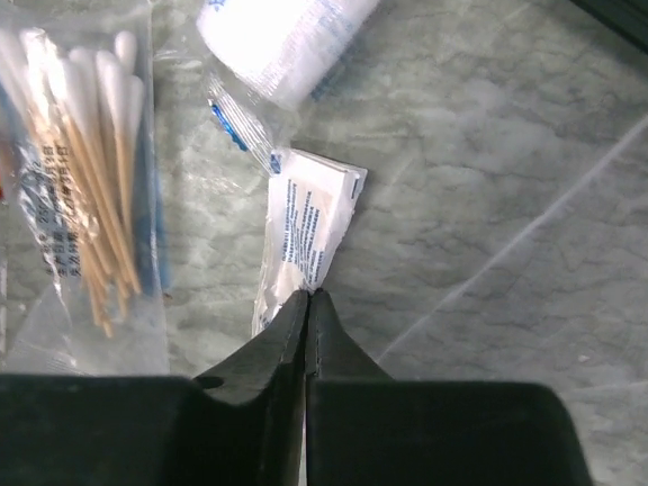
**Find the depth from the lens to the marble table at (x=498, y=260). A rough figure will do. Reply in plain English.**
That's 14 cm.

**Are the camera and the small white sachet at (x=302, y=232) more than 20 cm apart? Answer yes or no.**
no

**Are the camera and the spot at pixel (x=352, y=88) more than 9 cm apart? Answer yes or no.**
yes

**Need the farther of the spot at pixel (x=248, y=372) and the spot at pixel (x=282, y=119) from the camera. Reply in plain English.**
The spot at pixel (x=282, y=119), it's more distant.

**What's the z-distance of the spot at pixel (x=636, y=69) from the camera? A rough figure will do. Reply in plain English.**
Roughly 12 cm from the viewpoint.

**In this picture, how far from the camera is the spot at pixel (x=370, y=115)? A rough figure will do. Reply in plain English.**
I'd estimate 13 cm.

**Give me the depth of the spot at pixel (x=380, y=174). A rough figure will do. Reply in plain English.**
14 cm.

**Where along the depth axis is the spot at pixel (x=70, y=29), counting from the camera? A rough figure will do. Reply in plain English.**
13 cm from the camera.

